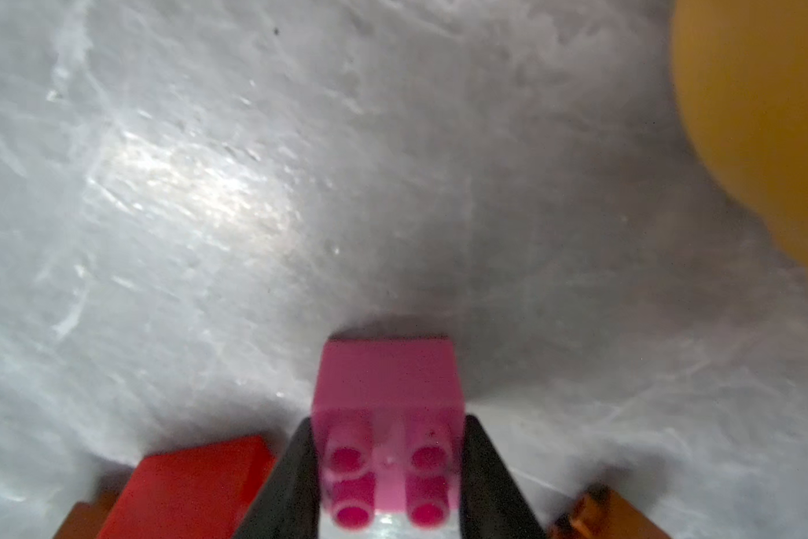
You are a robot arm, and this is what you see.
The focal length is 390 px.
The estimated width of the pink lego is 3.1 cm.
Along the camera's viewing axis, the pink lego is 8.2 cm out.
